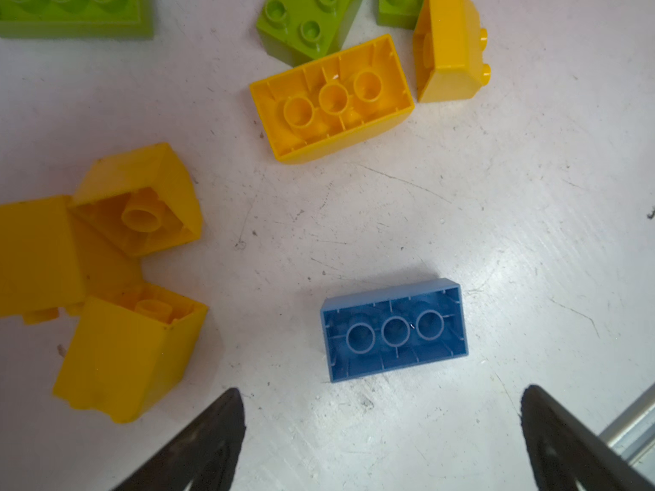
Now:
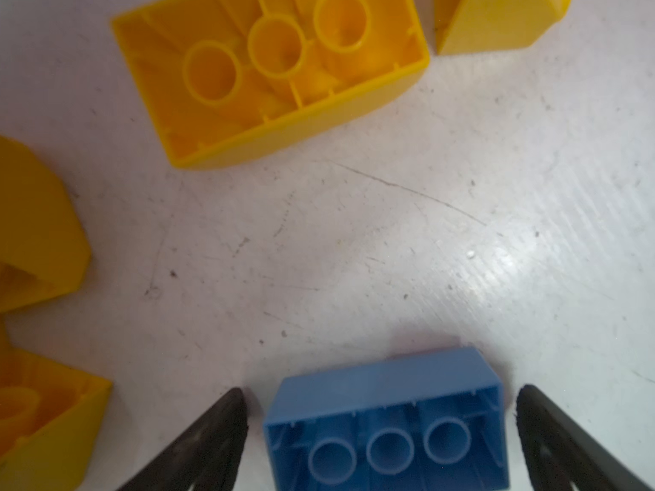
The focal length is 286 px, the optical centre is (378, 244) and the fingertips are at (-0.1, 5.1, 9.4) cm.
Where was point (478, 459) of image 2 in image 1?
[448, 338]
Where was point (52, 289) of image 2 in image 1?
[186, 236]
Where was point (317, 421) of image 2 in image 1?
[351, 311]
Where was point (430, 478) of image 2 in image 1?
[419, 351]
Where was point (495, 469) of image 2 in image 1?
[459, 342]
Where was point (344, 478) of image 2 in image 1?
[368, 349]
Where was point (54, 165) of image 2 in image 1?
[185, 164]
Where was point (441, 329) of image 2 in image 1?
[425, 270]
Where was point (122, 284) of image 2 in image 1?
[220, 239]
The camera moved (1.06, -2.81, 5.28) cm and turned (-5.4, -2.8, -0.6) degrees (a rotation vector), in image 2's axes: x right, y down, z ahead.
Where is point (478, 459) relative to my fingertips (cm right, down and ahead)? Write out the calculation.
In image 1: (448, 338)
Lens distortion: small
Without the rotation = (448, 338) rotated by (5.4, 2.8, 0.6) degrees = (460, 311)
Disparity in y = 311 - 459 = -148 px
Pixels from centre = 311 - 244 = 67 px
Depth = (focal length · move down - pixels from centre · move ahead) / disparity = (286 · (-2.81) - 67 · 5.28) / (-148) = (-803.66 - 353.76) / (-148) = -1157.42 / (-148) = 7.8 cm
Right of the camera ≈ 2.7 cm
Down from the camera ≈ 5.5 cm
Offset = (right, down, depth) - fingertips = (2.7, 5.5, 7.8) - (-0.1, 5.1, 9.4) = (2.8, 0.4, -1.6) cm
Between the fingers? maybe
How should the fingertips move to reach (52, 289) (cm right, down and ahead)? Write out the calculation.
In image 1: (186, 236)
Lens distortion: small
Without the rotation = (186, 236) rotated by (5.4, 2.8, 0.6) degrees = (205, 208)
Disparity in x = 205 - 52 = 153 px
Pixels from centre = 205 - 378 = -173 px
Depth = (focal length · move right - pixels from centre · move ahead) / disparity = (286 · 1.06 - (-173) · 5.28) / 153 = (303.16 - (-913.44)) / 153 = 1216.6 / 153 = 8.0 cm
Right of the camera = (x - centre x) · depth / focal length = (52 - 378) · 8.0 / 286 = -9.1 cm
Down from the camera = (y - centre y) · depth / focal length = (289 - 244) · 8.0 / 286 = 1.3 cm
Offset = (right, down, depth) - fingertips = (-9.1, 1.3, 8.0) - (-0.1, 5.1, 9.4) = (-9.0, -3.8, -1.4) cm
Between the fingers? no
